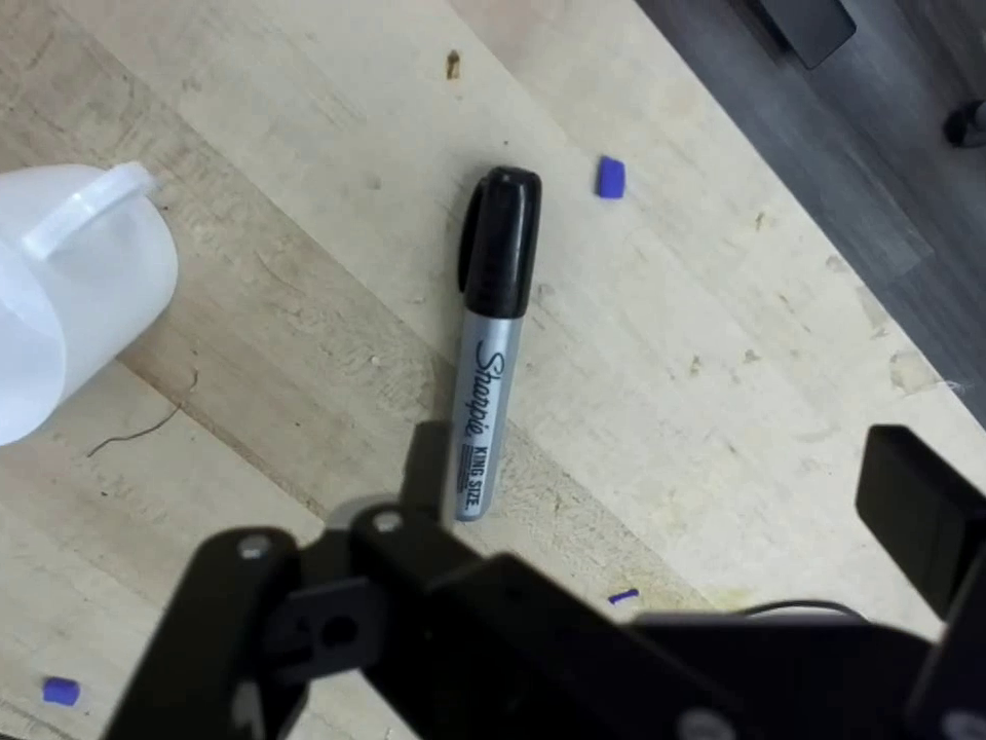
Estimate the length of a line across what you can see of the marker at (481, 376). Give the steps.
Physical size ≈ 13.8 cm
Opposite edges: (464, 521), (507, 168)
Size in the image = √((507 − 464)² + (521 − 168)²) = 356 px
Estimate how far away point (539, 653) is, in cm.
8.2
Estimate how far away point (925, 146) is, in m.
1.168
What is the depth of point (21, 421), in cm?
21.3
